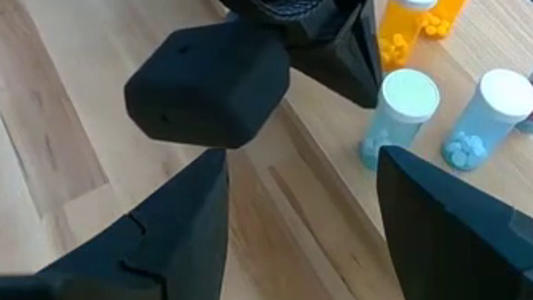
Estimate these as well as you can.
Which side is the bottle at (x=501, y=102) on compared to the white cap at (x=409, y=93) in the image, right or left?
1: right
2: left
1
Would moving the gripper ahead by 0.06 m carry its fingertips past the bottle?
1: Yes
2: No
2
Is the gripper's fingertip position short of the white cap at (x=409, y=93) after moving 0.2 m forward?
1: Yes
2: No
2
